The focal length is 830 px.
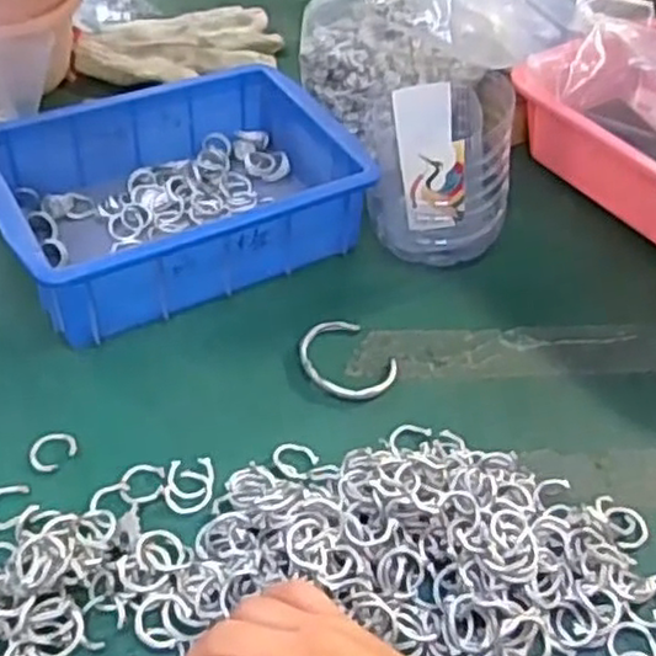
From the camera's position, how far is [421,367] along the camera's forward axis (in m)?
0.542

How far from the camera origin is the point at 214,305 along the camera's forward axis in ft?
1.876

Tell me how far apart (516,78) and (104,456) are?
0.426 m

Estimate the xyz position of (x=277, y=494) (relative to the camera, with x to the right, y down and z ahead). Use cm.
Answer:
(-2.6, 8.7, 43.8)

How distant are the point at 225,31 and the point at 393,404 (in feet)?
1.548

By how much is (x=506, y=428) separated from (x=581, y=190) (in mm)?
259

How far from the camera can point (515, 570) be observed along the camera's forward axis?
0.419 m

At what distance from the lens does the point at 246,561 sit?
420 mm

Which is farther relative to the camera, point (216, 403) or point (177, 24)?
point (177, 24)

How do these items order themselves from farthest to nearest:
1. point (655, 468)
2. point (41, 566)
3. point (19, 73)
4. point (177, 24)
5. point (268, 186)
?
point (177, 24) → point (268, 186) → point (19, 73) → point (655, 468) → point (41, 566)

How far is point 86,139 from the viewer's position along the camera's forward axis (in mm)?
621

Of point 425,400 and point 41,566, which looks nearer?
point 41,566

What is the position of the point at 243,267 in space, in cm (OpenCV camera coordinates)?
(-5.8, -4.1, 56.5)

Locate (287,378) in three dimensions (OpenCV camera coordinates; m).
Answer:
(-0.026, 0.032, 0.529)

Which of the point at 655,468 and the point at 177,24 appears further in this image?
the point at 177,24

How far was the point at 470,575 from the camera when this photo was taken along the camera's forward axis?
42.8 cm

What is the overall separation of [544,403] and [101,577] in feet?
0.928

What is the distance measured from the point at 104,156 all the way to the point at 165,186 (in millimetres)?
53

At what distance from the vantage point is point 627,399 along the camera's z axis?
537mm

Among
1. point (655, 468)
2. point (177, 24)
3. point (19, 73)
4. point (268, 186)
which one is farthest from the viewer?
point (177, 24)

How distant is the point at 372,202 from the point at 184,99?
6.63 inches

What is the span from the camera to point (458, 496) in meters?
0.445

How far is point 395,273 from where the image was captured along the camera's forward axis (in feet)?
1.987
